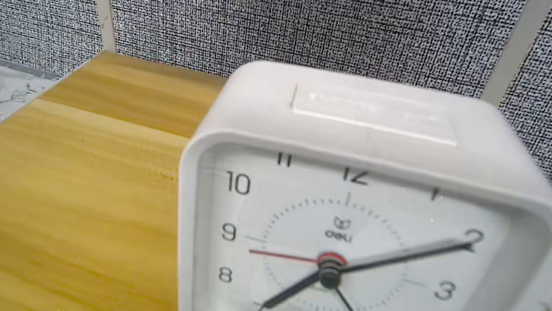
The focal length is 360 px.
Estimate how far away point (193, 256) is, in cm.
10.7
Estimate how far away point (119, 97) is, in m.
0.257
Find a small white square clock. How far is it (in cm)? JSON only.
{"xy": [375, 220], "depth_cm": 9.5}
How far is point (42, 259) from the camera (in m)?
0.155
